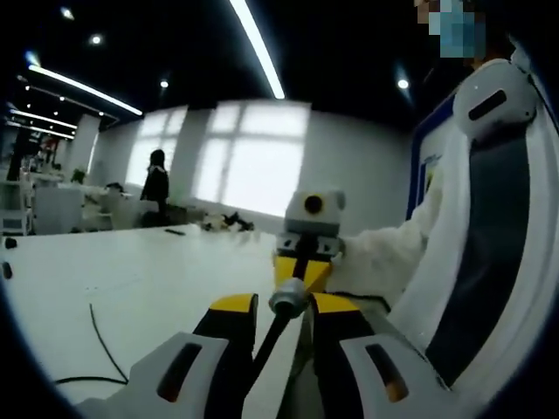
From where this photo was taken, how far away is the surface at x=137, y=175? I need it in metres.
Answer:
It's roughly 2.95 m from the lens.
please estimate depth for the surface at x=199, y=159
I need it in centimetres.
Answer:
The surface at x=199, y=159 sits about 272 cm away.
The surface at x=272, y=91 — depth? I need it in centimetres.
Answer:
Somewhere near 249 cm.
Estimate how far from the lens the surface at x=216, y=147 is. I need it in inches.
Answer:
105 in, roughly.
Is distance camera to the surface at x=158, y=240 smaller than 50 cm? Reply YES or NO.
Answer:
NO
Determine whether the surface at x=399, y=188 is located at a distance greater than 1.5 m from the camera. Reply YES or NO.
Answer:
YES
